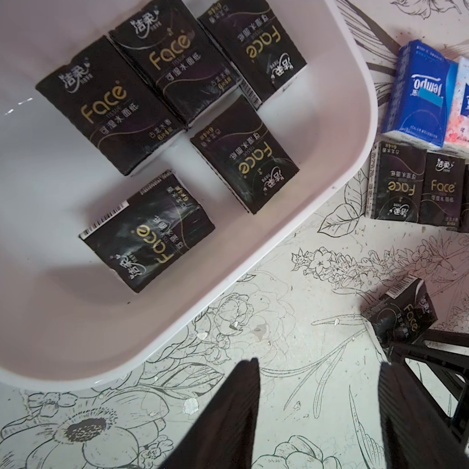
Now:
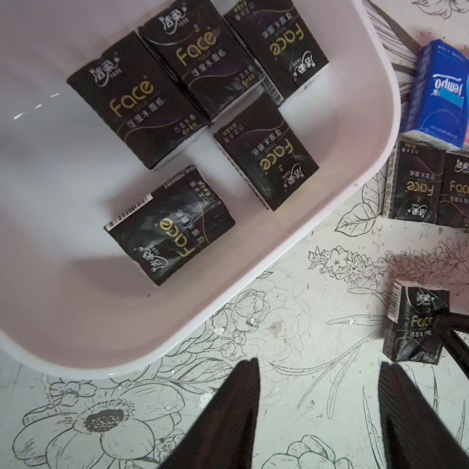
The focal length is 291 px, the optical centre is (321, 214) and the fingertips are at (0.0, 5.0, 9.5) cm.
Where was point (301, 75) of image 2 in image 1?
[279, 77]
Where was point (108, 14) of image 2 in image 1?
[78, 19]
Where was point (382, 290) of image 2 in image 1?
[366, 289]
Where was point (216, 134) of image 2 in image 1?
[193, 138]
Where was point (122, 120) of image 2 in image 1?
[95, 126]
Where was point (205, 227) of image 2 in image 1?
[184, 232]
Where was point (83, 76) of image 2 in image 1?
[52, 82]
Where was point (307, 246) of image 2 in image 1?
[290, 248]
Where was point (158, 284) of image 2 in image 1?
[137, 291]
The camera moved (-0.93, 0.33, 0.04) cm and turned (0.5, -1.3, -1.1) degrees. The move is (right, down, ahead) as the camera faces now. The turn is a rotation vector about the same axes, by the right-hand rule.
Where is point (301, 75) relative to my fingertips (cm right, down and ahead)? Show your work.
Match in image 1: (279, 77)
Lens distortion: small
Corrected for the turn = (279, 77) rotated by (-0.5, 1.3, 1.1) degrees = (288, 80)
Parallax in x = 288 - 301 = -13 px
Pixels from centre = 288 - 321 = -33 px
Depth = (focal length × move right - pixels from centre × move ahead) / parallax = (291 × (-0.93) - (-33) × 0.04) / (-13) = (-270.63 - (-1.32)) / (-13) = -269.31 / (-13) = 20.7 cm
Right of the camera ≈ -1.4 cm
Down from the camera ≈ -9.3 cm
From the fingertips = (right, down, depth) - fingertips = (-1.4, -9.3, 20.7) - (0.0, 5.0, 9.5) = (-1.4, -14.3, 11.2) cm
Would the fingertips close on that exact spot? no
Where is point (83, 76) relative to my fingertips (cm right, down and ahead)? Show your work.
Match in image 1: (52, 82)
Lens distortion: small
Corrected for the turn = (52, 82) rotated by (-0.5, 1.3, 1.1) degrees = (67, 83)
Parallax in x = 67 - 83 = -16 px
Pixels from centre = 67 - 321 = -254 px
Depth = (focal length × move right - pixels from centre × move ahead) / parallax = (291 × (-0.93) - (-254) × 0.04) / (-16) = (-270.63 - (-10.16)) / (-16) = -260.47 / (-16) = 16.3 cm
Right of the camera ≈ -13.4 cm
Down from the camera ≈ -7.3 cm
From the fingertips = (right, down, depth) - fingertips = (-13.4, -7.3, 16.3) - (0.0, 5.0, 9.5) = (-13.4, -12.3, 6.8) cm
Would the fingertips close on that exact spot? no
